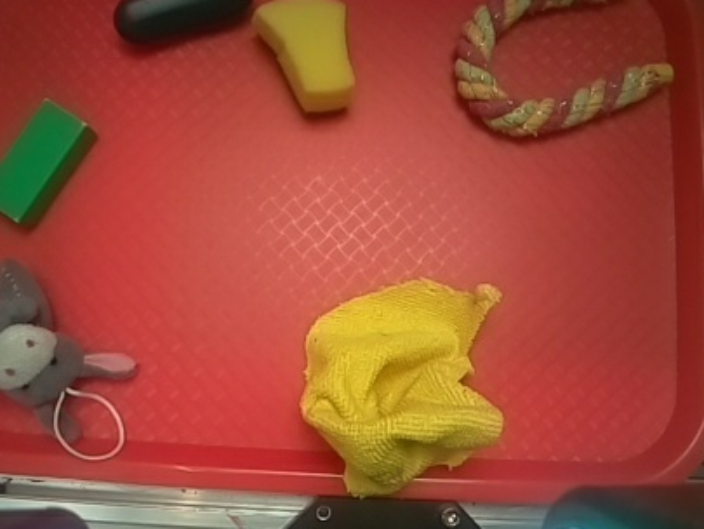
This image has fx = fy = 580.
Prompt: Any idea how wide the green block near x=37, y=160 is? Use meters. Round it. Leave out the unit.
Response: 0.03

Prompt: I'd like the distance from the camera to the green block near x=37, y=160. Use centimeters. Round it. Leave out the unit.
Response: 29

